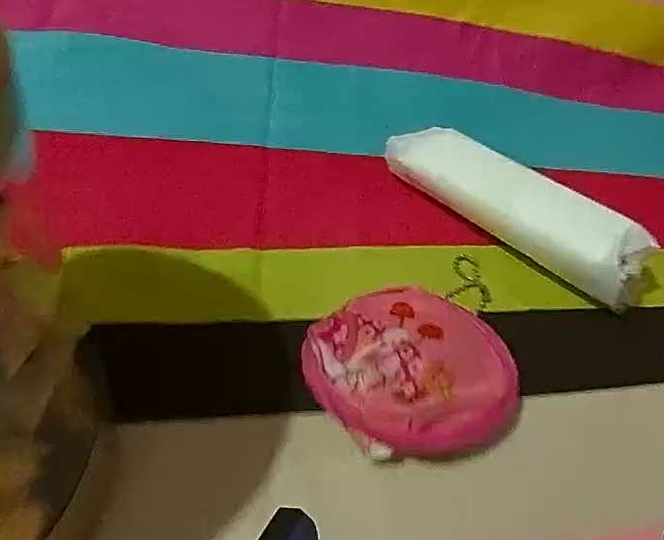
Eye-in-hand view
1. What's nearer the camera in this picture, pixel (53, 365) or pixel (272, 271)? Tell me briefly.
Looks like pixel (53, 365).
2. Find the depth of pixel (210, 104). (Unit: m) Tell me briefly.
About 0.315 meters.
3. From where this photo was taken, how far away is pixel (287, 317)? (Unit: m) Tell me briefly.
Looks like 0.240 meters.
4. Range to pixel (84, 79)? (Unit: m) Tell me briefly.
Roughly 0.300 meters from the viewpoint.
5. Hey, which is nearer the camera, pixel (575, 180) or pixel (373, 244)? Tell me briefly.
Looks like pixel (373, 244).
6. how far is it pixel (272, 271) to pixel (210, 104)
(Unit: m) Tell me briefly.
Straight line: 0.114 meters.
